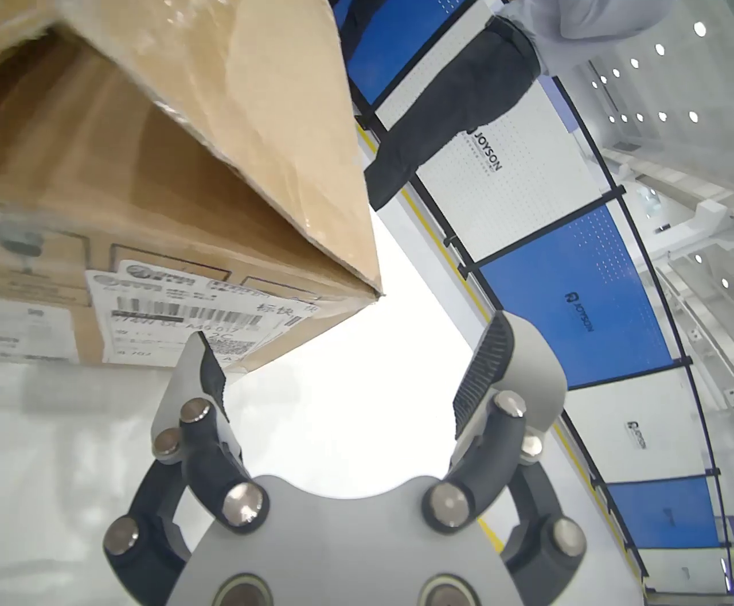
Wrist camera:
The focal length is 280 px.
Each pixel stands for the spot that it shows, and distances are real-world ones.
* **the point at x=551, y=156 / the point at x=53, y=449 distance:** 243 centimetres.
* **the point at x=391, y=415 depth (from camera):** 34 centimetres.
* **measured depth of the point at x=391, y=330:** 40 centimetres.
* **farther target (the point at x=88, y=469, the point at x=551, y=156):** The point at x=551, y=156.
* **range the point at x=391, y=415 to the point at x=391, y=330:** 11 centimetres.
